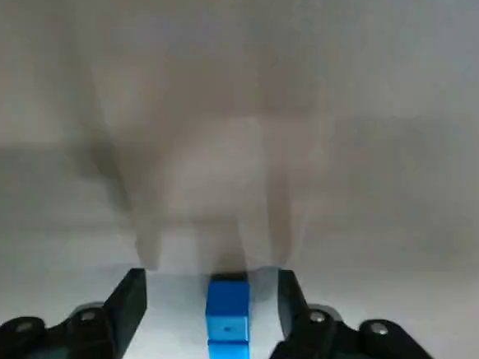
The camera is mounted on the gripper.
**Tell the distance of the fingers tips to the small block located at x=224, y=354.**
approx 1.3 in

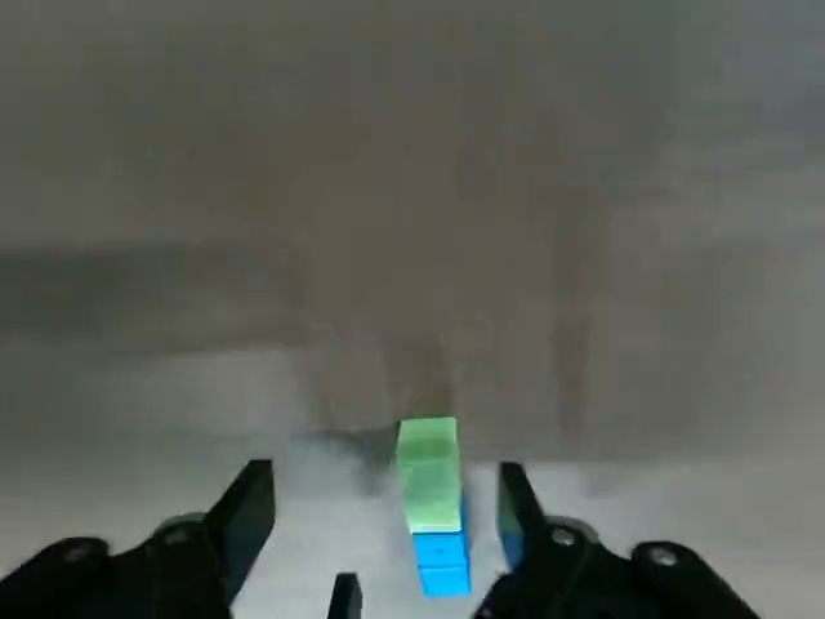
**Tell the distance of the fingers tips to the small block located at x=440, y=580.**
approx 2.3 in

